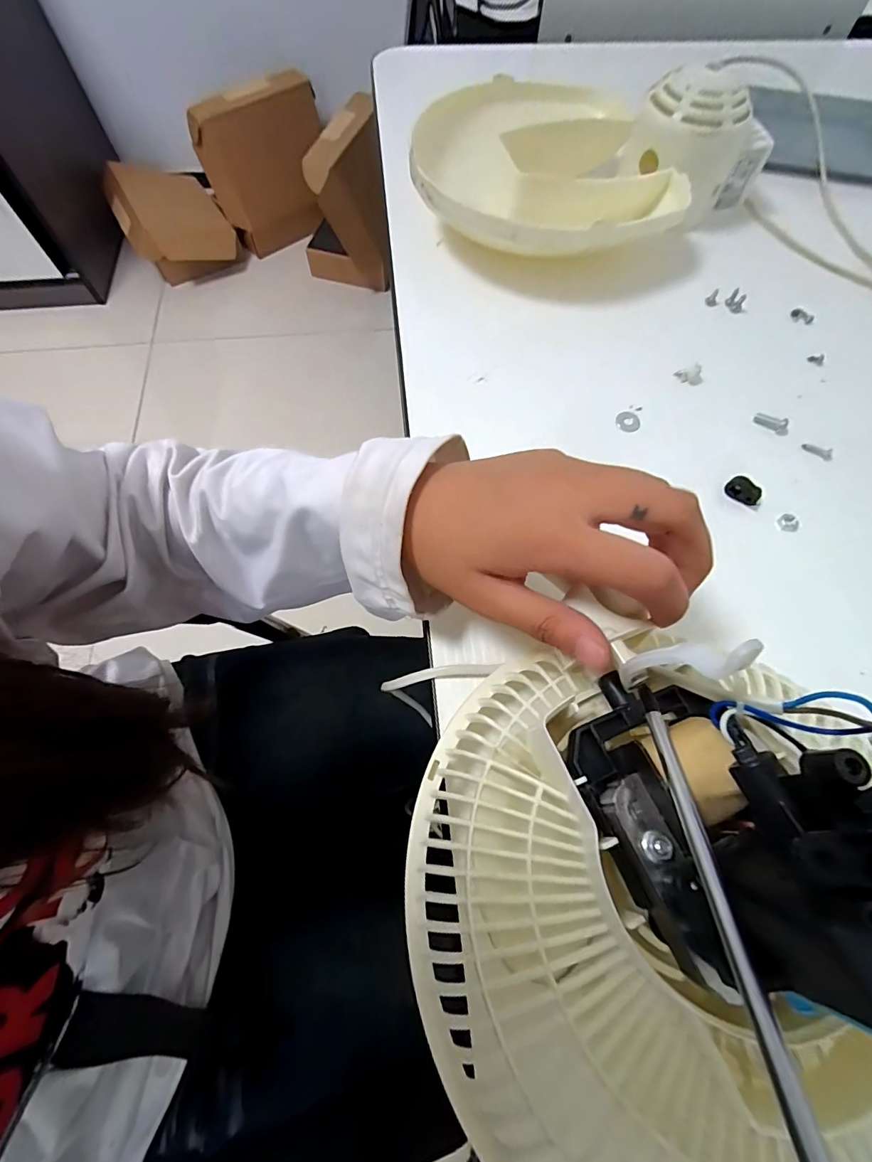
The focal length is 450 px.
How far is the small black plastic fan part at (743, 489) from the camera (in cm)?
27.9
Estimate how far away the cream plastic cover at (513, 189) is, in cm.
36.0
